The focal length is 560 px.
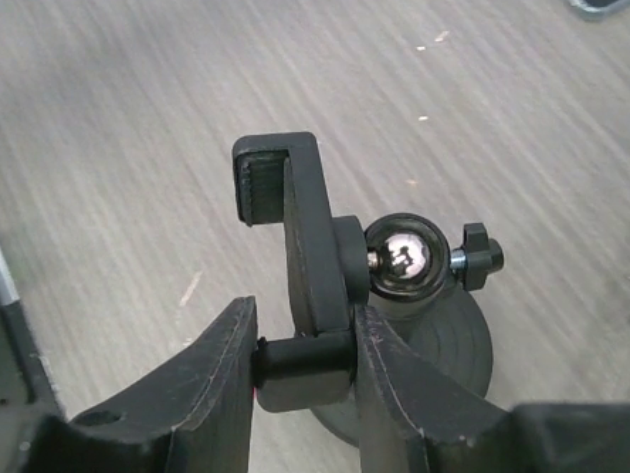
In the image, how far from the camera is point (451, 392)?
3.35 inches

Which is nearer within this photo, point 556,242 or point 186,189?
point 556,242

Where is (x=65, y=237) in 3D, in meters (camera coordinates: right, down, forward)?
(-0.163, 0.001, 0.362)

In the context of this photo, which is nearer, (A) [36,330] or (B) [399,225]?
(B) [399,225]

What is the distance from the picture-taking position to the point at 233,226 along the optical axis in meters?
0.355

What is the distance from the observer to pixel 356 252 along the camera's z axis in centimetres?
14.6

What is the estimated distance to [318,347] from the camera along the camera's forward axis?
126 millimetres

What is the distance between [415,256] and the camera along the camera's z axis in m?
0.155

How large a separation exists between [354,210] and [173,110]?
0.481ft

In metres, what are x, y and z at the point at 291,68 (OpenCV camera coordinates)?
(-0.016, -0.117, 0.391)

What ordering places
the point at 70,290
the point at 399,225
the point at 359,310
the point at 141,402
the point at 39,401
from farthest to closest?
the point at 70,290
the point at 39,401
the point at 399,225
the point at 359,310
the point at 141,402

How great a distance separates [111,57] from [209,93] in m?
0.084

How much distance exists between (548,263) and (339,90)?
0.578ft

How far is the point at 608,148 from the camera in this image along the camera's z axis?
0.352m

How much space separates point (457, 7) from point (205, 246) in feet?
0.801

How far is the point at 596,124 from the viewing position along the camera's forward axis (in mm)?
358

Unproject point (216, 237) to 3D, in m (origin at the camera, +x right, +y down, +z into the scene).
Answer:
(-0.063, 0.001, 0.353)

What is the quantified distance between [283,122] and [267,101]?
0.021 metres

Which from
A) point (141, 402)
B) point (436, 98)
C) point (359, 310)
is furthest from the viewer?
point (436, 98)

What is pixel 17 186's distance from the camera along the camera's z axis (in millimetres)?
379

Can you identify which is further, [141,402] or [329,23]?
[329,23]

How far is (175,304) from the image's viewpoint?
34.1 cm

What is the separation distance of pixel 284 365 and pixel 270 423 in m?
0.204
